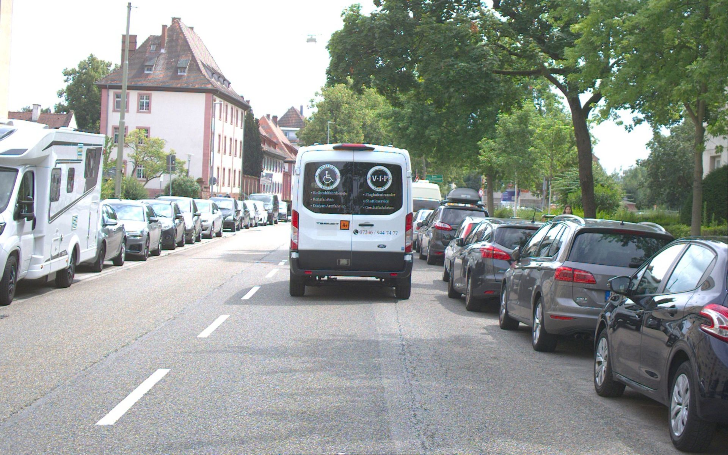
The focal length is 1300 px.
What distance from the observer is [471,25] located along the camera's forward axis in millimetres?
35701

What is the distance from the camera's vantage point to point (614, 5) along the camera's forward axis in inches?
1051

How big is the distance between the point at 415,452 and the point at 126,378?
416cm

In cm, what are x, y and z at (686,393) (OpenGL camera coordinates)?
(222, -116, -889)

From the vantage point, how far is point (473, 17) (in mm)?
35700

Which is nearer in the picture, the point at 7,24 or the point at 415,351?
the point at 415,351

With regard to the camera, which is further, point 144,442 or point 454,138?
point 454,138

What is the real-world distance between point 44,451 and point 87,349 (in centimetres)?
571

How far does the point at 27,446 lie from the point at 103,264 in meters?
19.2

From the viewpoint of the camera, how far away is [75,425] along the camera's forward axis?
8.86m

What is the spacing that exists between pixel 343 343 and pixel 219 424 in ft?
17.6

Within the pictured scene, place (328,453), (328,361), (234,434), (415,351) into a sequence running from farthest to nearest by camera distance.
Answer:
(415,351)
(328,361)
(234,434)
(328,453)

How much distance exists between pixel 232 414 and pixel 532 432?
7.09 ft

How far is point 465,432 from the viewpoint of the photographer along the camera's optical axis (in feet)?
28.9

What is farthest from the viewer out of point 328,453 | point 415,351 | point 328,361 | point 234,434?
point 415,351

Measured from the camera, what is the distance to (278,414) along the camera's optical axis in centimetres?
940

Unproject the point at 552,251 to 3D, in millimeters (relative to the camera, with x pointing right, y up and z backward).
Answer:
(2351, -357, -15990)

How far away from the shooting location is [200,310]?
1857 cm

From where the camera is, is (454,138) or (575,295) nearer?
(575,295)

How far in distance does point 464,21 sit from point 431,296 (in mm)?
14898

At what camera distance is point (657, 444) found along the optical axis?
9.04 m

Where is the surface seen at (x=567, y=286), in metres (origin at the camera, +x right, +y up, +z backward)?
(2.29, -0.71, -14.47)

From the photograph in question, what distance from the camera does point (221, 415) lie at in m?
9.45
